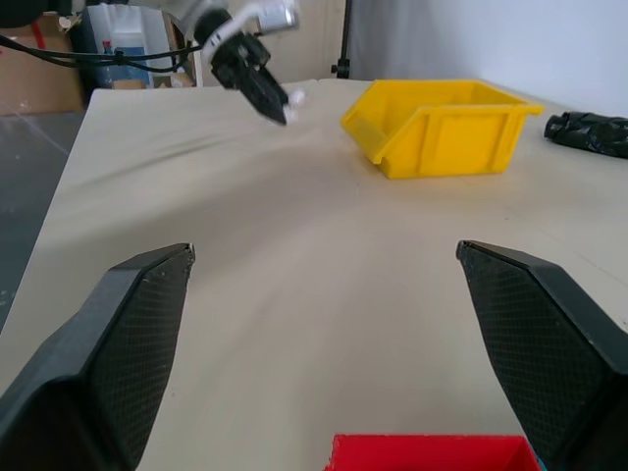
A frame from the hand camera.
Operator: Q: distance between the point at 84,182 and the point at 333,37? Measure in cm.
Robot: 87.9 centimetres.
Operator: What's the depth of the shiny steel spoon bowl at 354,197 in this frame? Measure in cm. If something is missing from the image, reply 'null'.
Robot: null
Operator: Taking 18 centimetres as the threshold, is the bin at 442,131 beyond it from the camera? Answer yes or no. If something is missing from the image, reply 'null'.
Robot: Yes.
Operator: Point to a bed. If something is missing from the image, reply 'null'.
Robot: null
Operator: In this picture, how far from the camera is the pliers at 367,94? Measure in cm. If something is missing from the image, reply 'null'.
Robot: null
